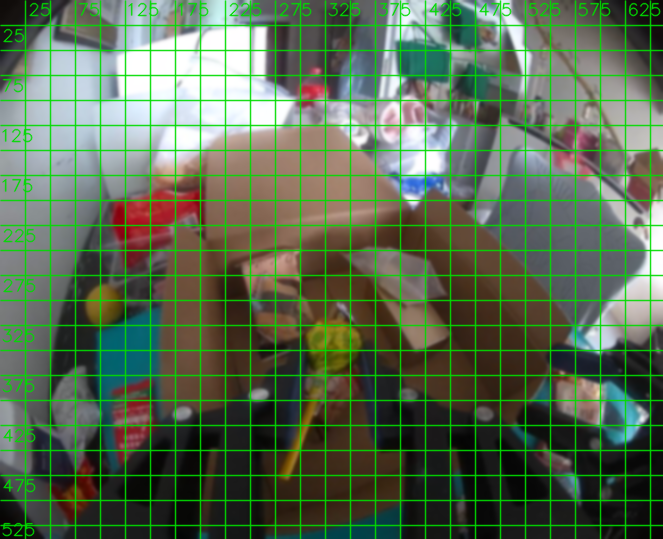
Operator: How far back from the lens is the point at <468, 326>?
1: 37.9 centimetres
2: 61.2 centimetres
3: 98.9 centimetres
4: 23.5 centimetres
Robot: 4
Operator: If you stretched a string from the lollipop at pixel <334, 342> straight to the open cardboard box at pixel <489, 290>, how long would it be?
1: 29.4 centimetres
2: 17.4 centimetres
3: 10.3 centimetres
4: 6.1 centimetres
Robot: 2
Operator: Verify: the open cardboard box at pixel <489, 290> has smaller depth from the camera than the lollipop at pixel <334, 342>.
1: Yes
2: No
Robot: 2
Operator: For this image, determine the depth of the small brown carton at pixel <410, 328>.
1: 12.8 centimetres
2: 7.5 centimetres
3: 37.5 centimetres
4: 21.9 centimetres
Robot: 4
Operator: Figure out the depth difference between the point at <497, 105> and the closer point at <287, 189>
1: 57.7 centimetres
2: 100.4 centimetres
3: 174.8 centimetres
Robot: 3
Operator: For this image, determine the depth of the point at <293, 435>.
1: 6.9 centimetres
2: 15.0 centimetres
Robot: 1
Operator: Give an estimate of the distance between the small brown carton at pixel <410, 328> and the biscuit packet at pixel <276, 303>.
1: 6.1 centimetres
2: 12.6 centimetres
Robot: 2
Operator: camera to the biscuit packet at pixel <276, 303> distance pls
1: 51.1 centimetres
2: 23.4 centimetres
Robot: 2
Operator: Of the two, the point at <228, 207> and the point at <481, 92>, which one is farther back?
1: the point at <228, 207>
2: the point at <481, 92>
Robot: 2
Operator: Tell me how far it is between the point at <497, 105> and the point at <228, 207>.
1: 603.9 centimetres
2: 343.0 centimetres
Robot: 2
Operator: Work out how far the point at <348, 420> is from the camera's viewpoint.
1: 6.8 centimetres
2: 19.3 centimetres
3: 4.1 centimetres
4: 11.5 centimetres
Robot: 2
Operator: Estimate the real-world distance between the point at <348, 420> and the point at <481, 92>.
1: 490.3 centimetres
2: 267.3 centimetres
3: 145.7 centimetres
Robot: 2
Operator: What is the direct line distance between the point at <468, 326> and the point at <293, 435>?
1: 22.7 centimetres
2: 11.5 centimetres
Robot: 1
